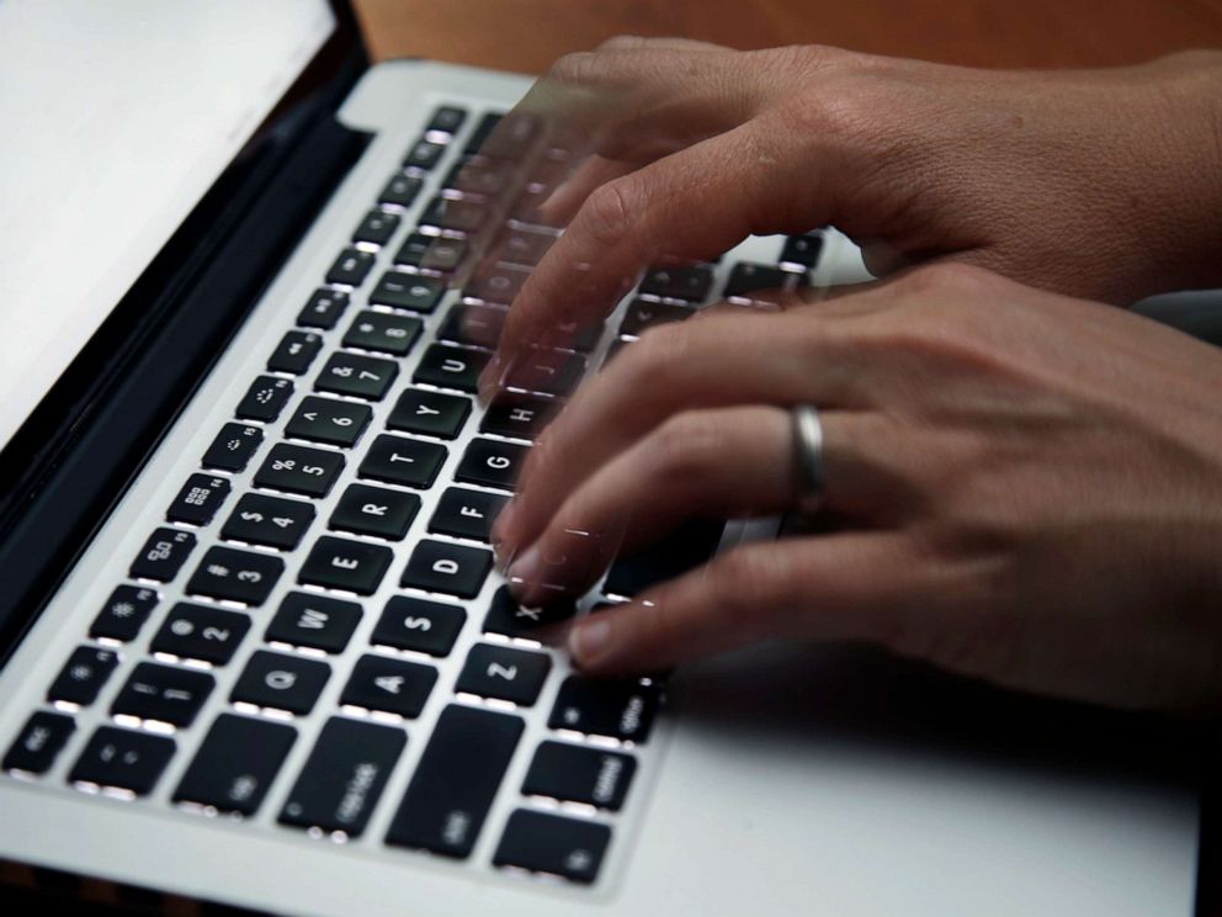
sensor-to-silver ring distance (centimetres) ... 37.3
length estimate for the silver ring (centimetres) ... 2.1
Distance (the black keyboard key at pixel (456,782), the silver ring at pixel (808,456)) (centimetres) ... 9.1
